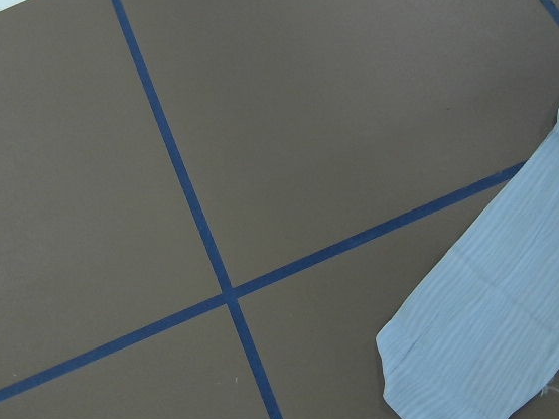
Distance (the point at x=42, y=19, the point at x=317, y=365) (cm) = 32.9
the point at x=392, y=10 compared to the point at x=304, y=351, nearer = point at x=304, y=351
the point at x=42, y=19 camera distance (cm) = 35.7
the point at x=187, y=355 distance to camera (cm) = 31.1
